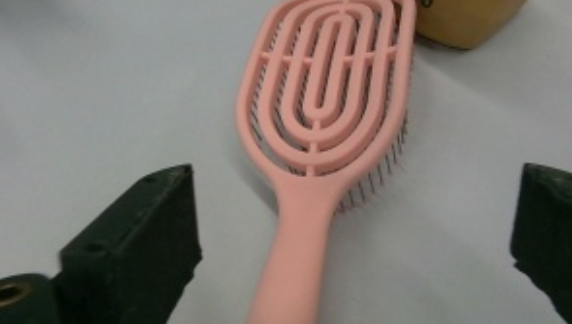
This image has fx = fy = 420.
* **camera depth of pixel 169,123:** 0.226m
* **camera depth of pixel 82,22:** 0.284m
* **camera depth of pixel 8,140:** 0.240m
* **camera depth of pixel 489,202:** 0.170m
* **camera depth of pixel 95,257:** 0.066m
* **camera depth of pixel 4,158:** 0.234m
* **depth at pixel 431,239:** 0.167m
